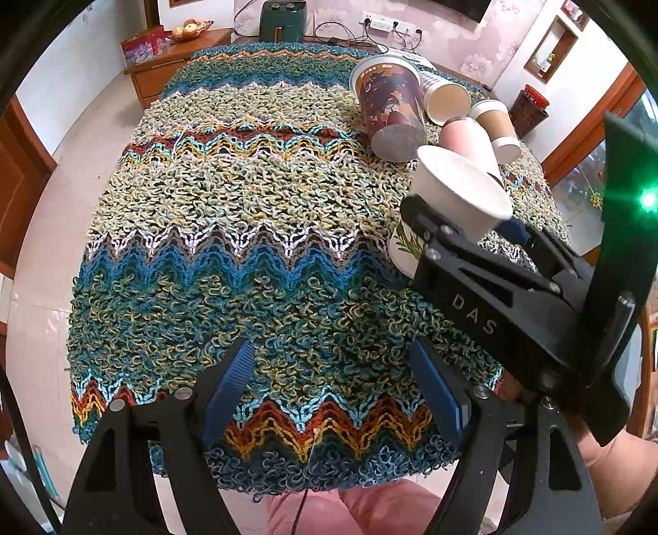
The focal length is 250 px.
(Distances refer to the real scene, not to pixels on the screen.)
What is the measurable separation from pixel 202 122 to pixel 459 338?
35.1cm

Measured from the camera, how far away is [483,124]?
264 mm

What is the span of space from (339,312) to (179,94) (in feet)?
1.222

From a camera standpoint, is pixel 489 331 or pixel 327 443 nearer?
pixel 489 331

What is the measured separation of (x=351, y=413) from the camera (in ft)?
0.520

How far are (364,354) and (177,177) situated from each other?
231mm

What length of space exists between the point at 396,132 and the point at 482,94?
474mm

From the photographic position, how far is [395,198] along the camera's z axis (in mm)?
221

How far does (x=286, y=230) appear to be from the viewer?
19.7 centimetres

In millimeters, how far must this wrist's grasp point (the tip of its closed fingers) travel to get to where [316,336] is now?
45

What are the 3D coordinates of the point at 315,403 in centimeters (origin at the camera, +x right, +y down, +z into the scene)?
(-1.0, 8.9, 15.8)

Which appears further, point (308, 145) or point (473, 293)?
point (308, 145)

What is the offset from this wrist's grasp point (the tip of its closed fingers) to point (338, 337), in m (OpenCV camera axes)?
(0.006, 0.009, 0.044)

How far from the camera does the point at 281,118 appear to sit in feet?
0.804

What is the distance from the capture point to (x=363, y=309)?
184 millimetres

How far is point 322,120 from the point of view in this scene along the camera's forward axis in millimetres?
253

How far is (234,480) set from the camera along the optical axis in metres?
0.126

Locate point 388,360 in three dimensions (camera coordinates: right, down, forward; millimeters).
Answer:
(42, 62, 174)

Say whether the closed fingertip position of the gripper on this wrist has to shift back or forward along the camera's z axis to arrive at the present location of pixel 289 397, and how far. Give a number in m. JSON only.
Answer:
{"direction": "forward", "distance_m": 0.025}

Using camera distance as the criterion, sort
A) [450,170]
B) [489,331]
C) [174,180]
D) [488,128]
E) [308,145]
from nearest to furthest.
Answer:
[489,331] → [450,170] → [174,180] → [308,145] → [488,128]

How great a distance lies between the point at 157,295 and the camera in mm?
161

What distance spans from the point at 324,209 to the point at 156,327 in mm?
166

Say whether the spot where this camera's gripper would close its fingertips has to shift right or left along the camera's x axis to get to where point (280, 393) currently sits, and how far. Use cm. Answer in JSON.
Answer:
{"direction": "left", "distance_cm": 3.4}

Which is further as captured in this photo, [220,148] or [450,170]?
[220,148]

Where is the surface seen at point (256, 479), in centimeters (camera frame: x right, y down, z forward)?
(-5.2, 14.4, 13.0)

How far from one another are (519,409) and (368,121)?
0.244 meters

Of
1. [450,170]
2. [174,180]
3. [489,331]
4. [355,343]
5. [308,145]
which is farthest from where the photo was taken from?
[308,145]
